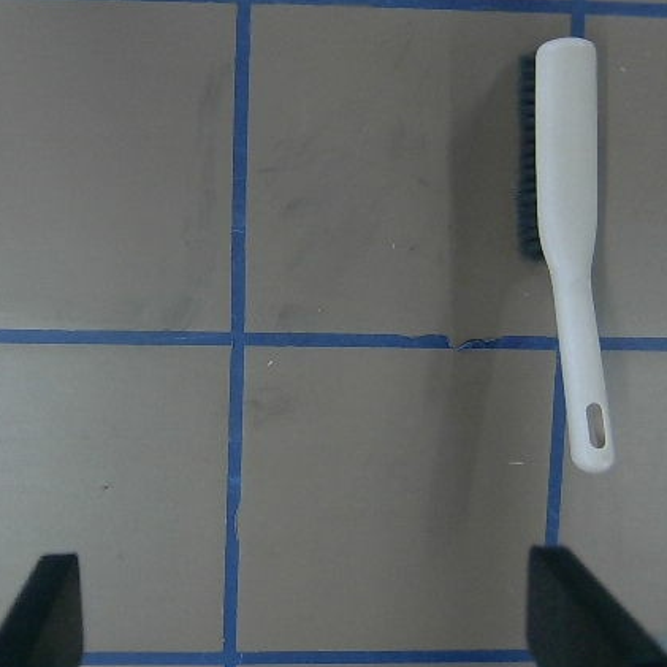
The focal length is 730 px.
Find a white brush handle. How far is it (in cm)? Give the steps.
Position in the image: (564, 67)
Edges: (562, 38), (582, 469)
Size in the image = sqrt((582 - 562)^2 + (469 - 38)^2) = 431 px
Real size ≈ 28.1 cm
Depth = focal length * real size / size in the image = 730 * 28.1 / 431 = 47.6 cm
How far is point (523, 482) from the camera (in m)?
0.55
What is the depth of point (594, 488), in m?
0.55
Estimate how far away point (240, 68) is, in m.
0.51
